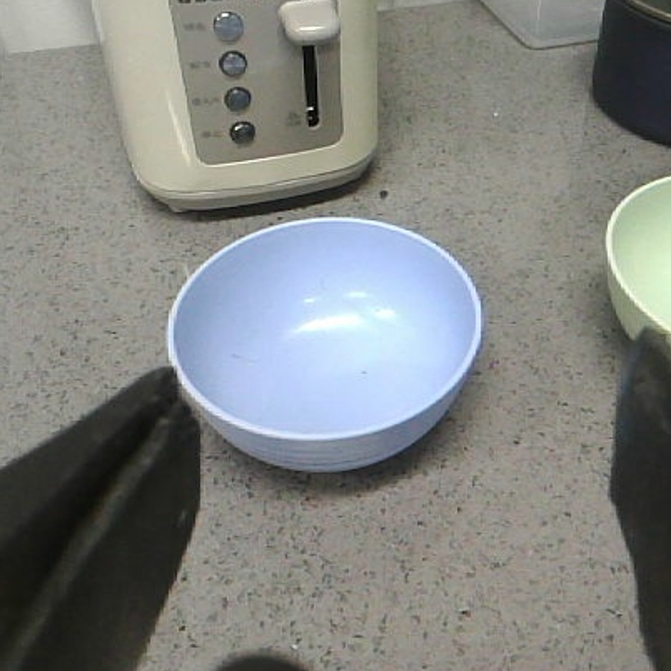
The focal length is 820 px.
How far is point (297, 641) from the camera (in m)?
0.30
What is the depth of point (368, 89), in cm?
47.2
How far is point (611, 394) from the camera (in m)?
0.39
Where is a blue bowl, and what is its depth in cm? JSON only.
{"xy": [324, 339], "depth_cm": 40.3}
